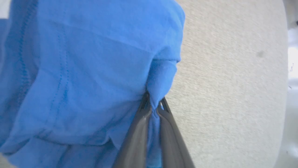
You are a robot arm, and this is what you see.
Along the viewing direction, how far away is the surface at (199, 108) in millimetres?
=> 168 millimetres.
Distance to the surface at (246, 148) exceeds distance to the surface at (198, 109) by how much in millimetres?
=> 26 millimetres.
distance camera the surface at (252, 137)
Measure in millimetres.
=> 197 millimetres.
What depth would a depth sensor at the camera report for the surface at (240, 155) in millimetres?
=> 191 millimetres.
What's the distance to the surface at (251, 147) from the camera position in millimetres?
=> 196 millimetres.
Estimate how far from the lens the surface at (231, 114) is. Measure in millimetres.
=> 184 millimetres.
